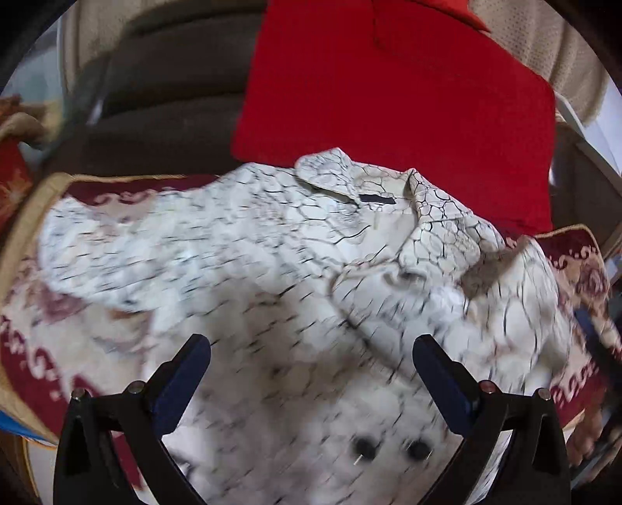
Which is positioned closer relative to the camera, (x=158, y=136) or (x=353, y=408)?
(x=353, y=408)

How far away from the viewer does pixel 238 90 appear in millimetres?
372

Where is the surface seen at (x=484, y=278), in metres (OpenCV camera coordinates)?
(0.222, 0.016, 0.247)

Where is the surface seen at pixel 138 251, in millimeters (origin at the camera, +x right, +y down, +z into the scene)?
(-166, -13, 187)

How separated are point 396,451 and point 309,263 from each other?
20.5 centimetres

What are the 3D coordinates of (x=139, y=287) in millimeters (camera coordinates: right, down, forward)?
(-161, 21, 181)

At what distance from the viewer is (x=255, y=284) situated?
218 millimetres

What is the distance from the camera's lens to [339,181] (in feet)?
1.030

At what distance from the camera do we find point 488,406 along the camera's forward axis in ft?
0.178

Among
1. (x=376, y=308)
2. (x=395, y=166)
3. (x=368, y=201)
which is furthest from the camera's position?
(x=395, y=166)

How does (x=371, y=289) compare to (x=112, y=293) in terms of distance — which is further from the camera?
(x=371, y=289)

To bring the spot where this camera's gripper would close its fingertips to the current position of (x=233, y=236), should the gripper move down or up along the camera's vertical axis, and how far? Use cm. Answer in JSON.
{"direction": "up", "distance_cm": 6.4}

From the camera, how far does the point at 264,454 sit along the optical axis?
0.132 meters

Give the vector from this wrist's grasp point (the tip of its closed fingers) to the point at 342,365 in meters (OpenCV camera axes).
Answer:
(0.028, 0.052, 0.063)

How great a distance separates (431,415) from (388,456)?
54mm

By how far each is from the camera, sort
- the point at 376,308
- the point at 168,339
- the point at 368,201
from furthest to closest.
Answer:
1. the point at 368,201
2. the point at 376,308
3. the point at 168,339

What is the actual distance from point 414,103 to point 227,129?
1.269ft

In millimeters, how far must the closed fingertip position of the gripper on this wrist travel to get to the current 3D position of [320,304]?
98

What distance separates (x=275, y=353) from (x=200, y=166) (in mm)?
377

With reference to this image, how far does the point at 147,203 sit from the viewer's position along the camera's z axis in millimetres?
312

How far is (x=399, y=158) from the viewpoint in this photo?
42.2 centimetres

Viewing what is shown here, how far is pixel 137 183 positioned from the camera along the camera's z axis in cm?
35.2

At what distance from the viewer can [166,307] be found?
0.578ft

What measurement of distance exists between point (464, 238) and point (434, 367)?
275 millimetres

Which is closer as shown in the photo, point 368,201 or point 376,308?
point 376,308

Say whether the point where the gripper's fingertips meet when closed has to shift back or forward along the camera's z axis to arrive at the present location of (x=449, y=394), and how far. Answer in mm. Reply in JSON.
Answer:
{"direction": "back", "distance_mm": 58}

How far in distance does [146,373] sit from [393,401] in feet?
0.742
